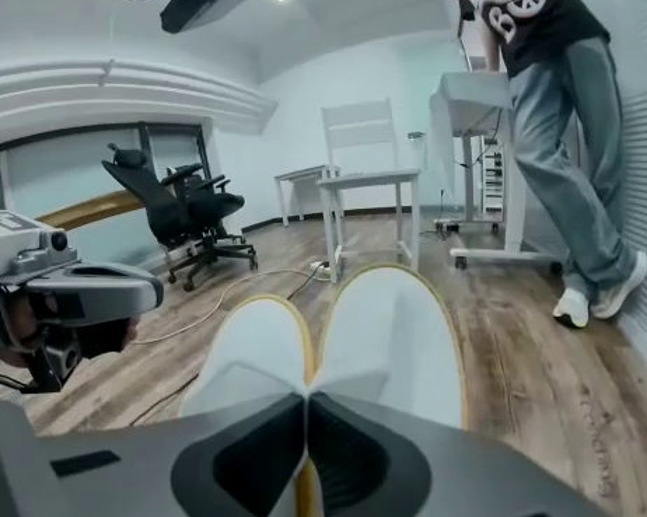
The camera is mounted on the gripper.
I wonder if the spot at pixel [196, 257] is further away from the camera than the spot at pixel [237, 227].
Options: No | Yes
No
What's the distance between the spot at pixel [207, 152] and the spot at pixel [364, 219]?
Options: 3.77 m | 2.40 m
2.40 m
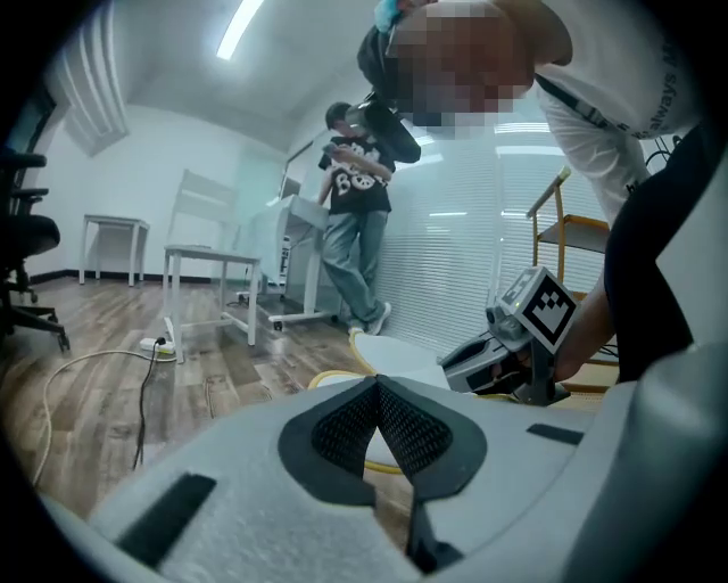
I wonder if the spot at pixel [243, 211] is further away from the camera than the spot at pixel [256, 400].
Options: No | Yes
Yes
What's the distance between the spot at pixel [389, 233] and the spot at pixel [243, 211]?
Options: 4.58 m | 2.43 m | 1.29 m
2.43 m
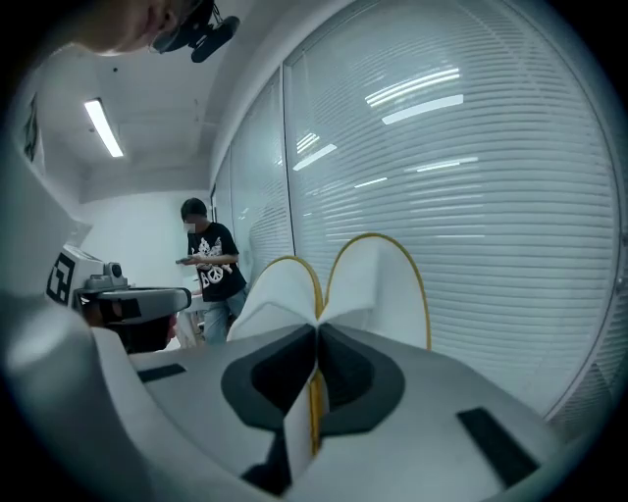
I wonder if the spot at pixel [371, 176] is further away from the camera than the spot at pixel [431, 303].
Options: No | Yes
Yes
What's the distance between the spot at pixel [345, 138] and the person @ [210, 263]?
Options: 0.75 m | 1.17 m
1.17 m
